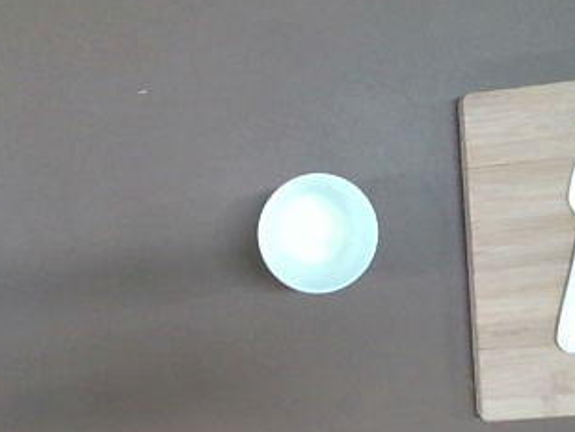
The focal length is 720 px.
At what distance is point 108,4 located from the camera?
0.55 metres

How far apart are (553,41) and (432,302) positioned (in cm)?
20.1

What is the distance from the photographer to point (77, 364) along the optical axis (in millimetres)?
551

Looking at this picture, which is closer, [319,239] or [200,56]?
[319,239]

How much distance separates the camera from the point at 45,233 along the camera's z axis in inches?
21.63

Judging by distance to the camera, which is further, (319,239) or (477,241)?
(477,241)

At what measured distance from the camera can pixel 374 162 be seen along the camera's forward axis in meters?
0.55

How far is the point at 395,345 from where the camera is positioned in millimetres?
548

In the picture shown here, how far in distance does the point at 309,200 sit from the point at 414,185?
10.2cm

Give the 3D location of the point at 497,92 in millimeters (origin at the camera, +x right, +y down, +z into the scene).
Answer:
(144, -84, 528)

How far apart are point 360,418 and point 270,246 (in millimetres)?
165

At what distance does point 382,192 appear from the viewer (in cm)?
54.6

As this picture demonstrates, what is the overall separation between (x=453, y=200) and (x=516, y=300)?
86 mm

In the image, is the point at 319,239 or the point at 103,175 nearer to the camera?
the point at 319,239

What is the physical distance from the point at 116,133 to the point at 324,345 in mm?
226

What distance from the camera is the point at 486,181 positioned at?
0.53 m

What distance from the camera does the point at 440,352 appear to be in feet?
1.80

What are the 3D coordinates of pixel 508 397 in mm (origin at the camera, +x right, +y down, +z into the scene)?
(163, 134, 536)

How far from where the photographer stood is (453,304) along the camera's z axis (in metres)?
0.55

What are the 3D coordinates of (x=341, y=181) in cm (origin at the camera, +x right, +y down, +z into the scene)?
(3.3, -2.1, 46.7)

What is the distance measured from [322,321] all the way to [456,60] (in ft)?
0.69
